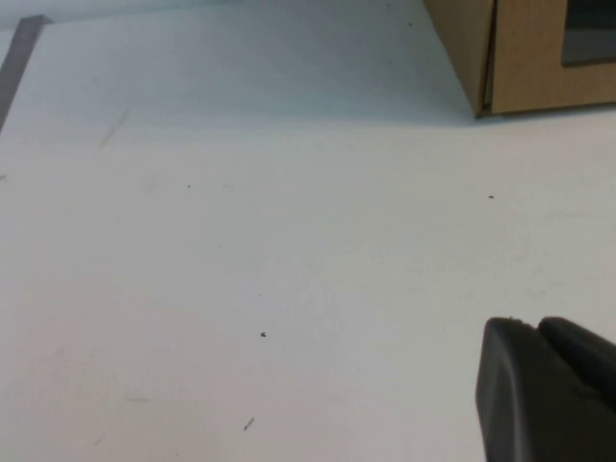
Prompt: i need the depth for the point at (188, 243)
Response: 0.35 m

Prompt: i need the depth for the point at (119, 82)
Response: 0.55 m

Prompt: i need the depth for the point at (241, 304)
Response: 0.31 m

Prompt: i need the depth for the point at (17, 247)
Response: 0.37 m

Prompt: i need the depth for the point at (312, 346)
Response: 0.28 m

